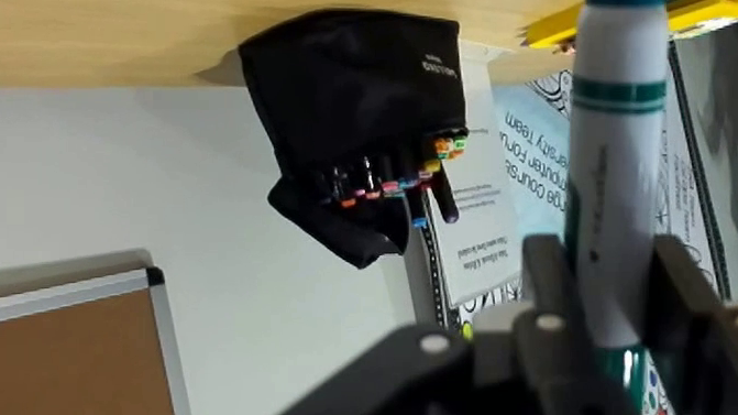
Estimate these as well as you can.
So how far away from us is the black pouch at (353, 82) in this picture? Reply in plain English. That's 69.4 cm.
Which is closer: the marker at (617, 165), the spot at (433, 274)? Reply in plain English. The marker at (617, 165), by the look of it.
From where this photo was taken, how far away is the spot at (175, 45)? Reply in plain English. Looks like 71.7 cm.
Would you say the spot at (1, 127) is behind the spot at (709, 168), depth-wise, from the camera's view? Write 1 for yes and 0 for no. 0
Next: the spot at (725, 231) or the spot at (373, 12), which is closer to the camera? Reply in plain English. The spot at (373, 12) is closer to the camera.
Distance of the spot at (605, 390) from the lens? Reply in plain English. The spot at (605, 390) sits about 10.0 cm away.
